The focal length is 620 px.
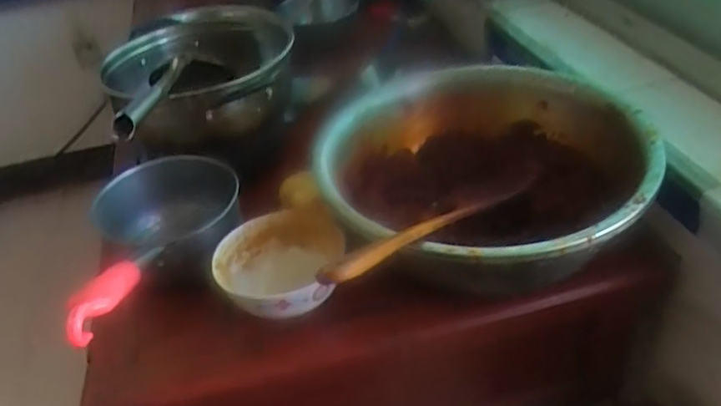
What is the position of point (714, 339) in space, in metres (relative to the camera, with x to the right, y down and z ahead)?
(0.369, 0.142, 0.643)

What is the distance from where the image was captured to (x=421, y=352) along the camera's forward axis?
63.5 centimetres

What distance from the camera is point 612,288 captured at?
24.80 inches

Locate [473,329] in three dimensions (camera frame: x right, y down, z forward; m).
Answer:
(0.114, 0.128, 0.624)

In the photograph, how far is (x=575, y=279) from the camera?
606 millimetres

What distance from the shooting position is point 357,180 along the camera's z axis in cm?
73.0

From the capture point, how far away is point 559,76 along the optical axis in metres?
0.715

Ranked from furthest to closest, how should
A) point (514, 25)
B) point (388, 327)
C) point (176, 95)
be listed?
point (514, 25), point (176, 95), point (388, 327)

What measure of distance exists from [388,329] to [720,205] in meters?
0.326

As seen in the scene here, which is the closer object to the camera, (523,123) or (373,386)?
(373,386)

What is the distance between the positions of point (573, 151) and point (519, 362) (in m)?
0.265

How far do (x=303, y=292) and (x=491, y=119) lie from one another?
0.350m

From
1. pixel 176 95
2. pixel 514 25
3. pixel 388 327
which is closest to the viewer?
pixel 388 327

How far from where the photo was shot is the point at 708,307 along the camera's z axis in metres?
0.635

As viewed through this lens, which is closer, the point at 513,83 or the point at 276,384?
the point at 276,384

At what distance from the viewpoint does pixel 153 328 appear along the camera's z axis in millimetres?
635

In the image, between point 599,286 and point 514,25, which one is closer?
point 599,286

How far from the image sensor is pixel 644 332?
70.5 centimetres

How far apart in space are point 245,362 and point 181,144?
342mm

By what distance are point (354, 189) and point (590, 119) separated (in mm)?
289

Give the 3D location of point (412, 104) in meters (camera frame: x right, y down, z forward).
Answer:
(0.065, -0.123, 0.770)

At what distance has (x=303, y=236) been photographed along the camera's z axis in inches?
26.62

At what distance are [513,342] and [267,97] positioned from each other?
0.412 meters
